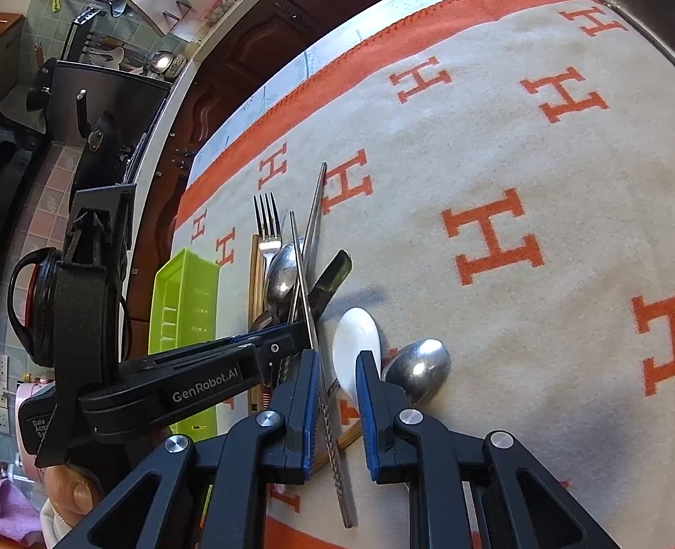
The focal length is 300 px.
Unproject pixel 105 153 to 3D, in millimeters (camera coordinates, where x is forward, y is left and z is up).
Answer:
(595, 639, 346)

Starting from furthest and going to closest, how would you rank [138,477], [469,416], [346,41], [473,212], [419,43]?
[346,41] → [419,43] → [473,212] → [469,416] → [138,477]

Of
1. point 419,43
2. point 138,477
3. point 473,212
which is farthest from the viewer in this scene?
point 419,43

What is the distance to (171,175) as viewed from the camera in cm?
60.1

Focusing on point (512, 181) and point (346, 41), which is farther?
point (346, 41)

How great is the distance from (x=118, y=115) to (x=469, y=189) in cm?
113.1

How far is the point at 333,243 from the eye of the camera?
21.4cm

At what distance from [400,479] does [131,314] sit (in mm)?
571

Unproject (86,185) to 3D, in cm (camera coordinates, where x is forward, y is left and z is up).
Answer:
(58.4, 69.1, 25.7)

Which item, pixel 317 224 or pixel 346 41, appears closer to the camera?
pixel 317 224

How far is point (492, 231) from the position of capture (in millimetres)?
141

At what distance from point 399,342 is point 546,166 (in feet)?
0.428

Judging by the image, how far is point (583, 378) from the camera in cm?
9.4

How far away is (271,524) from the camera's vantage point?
0.612 ft

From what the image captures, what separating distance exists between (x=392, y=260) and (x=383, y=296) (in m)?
0.022

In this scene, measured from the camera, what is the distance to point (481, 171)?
151mm

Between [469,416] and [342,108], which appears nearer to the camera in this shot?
[469,416]

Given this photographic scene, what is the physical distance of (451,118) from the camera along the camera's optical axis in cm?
17.1

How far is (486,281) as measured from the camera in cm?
13.8

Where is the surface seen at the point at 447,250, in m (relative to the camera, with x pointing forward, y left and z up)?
(0.156, -0.060, 0.013)

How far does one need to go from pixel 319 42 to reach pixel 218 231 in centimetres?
30.8

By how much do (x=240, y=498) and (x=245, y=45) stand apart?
102.7 cm

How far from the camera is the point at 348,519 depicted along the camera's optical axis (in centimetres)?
14.6
